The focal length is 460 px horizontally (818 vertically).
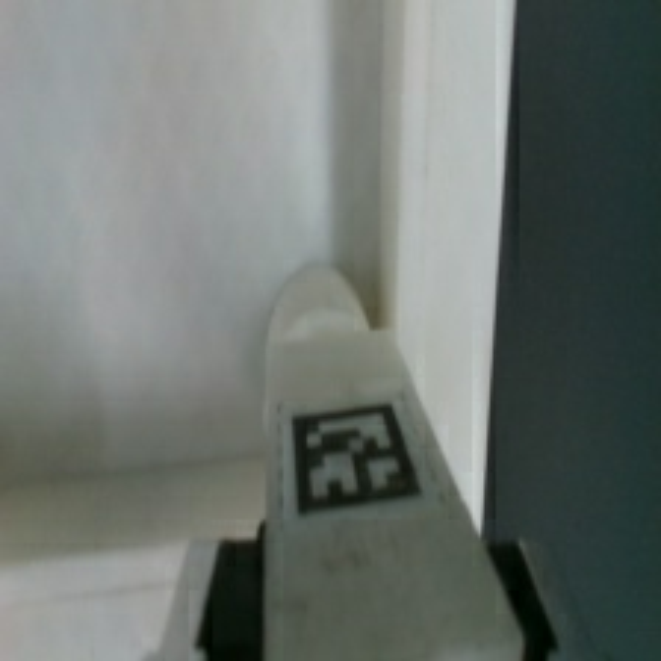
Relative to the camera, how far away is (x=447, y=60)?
0.114 meters

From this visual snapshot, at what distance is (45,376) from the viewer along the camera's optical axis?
0.468 ft

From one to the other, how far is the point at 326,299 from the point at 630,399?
120 mm

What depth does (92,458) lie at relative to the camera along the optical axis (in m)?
0.149

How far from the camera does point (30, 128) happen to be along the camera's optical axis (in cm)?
13.1

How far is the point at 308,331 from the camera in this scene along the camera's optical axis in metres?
0.121

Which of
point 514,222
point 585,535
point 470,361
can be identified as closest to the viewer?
point 470,361

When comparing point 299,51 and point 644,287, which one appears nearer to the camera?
point 299,51

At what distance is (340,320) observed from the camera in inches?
4.81

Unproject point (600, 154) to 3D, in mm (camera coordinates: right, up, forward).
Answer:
(87, 31, 153)

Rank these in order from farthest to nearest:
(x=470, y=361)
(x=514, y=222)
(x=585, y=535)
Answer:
(x=585, y=535) > (x=514, y=222) > (x=470, y=361)

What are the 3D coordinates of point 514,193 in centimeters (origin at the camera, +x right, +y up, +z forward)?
(5.8, 2.4, 15.2)

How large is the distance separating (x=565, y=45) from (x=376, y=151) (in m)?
0.062

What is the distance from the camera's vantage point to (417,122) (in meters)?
0.115

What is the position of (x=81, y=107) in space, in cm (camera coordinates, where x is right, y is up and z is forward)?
(-7.1, 3.4, 13.1)

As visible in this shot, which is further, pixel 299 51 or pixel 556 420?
pixel 556 420

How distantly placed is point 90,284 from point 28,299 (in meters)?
0.018

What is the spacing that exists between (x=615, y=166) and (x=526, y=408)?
0.053 meters

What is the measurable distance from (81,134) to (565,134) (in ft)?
0.482

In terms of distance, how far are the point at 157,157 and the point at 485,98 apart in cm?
9.1

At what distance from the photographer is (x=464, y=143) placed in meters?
0.118

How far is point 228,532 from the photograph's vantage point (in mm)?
131

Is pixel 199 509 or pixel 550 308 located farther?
pixel 550 308
